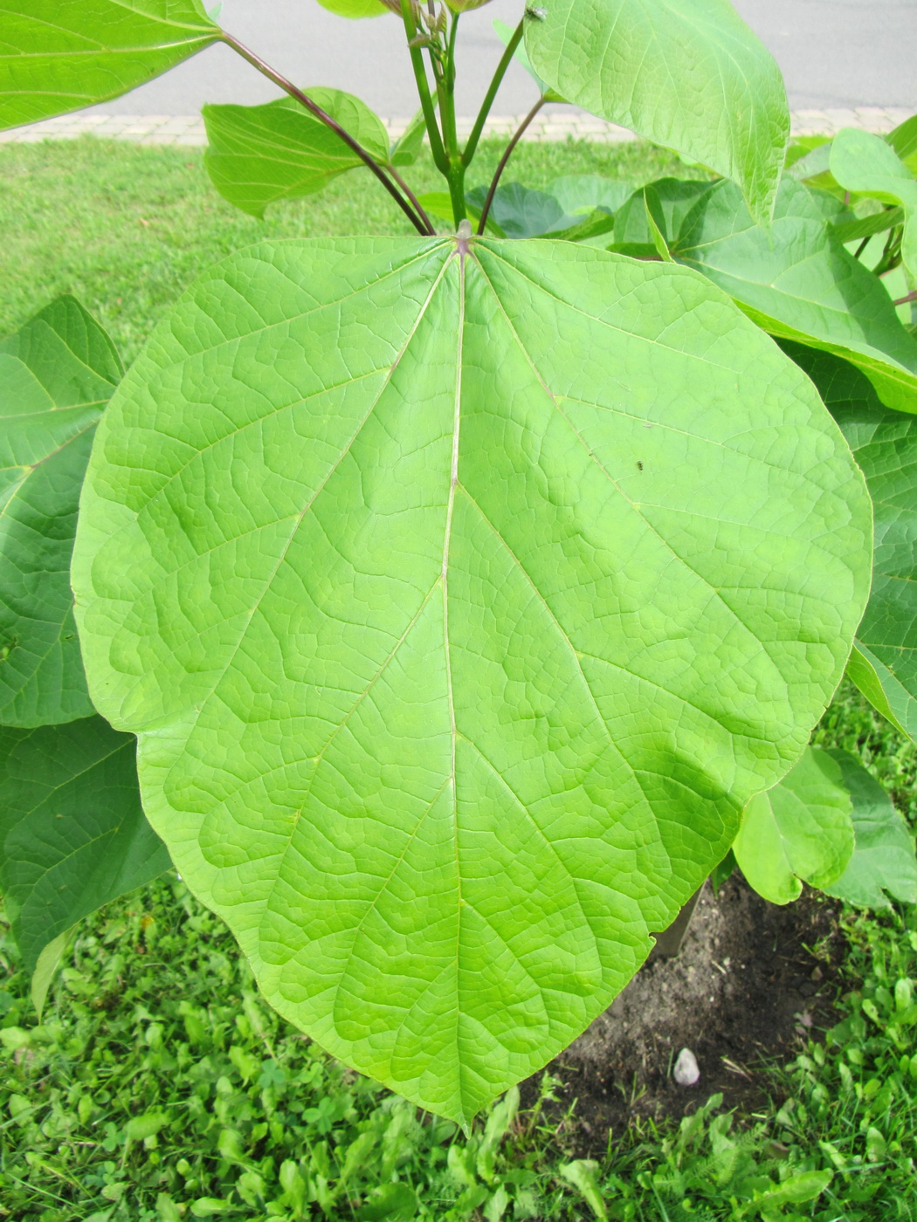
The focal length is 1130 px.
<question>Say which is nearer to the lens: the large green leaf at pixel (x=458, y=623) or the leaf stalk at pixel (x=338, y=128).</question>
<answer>large green leaf</answer>
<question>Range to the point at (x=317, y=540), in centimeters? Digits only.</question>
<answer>39.9</answer>
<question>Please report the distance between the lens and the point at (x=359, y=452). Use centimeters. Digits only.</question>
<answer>40.7</answer>
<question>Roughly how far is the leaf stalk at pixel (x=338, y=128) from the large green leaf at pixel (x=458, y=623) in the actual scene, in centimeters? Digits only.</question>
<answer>24.6</answer>
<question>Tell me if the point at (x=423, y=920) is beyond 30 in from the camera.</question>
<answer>no</answer>
